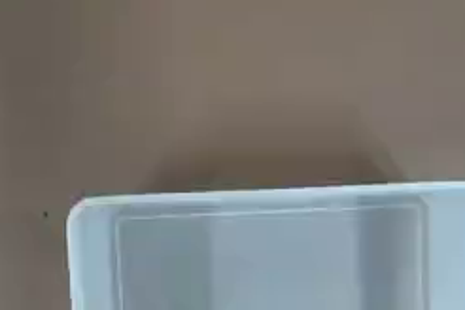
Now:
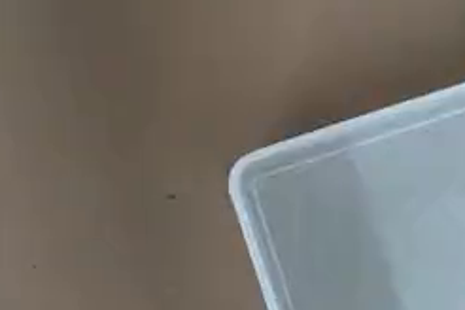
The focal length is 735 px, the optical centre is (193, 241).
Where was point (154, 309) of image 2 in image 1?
[3, 308]
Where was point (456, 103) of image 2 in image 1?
[309, 201]
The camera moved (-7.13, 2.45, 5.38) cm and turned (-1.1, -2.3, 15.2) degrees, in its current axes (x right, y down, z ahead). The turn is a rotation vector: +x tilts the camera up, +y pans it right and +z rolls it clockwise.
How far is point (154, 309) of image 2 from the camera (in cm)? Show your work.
Match in image 1: (3, 308)
Lens distortion: small
Without the rotation = (3, 308) rotated by (1.1, 2.3, -15.2) degrees = (56, 336)
Parallax in x = 56 − 154 = -98 px
Pixels from centre = 56 − 193 = -137 px
Depth = (focal length × move right − pixels from centre × move ahead) / parallax = (735 × (-7.13) − (-137) × 5.38) / (-98) = (-5240.55 − (-737.06)) / (-98) = -4503.49 / (-98) = 46.0 cm
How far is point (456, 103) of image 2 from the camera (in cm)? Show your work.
Match in image 1: (309, 201)
Lens distortion: small
Without the rotation = (309, 201) rotated by (1.1, 2.3, -15.2) degrees = (323, 153)
Parallax in x = 323 − 456 = -133 px
Pixels from centre = 323 − 193 = 130 px
Depth = (focal length × move right − pixels from centre × move ahead) / parallax = (735 × (-7.13) − 130 × 5.38) / (-133) = (-5240.55 − 699.4) / (-133) = -5939.95 / (-133) = 44.7 cm
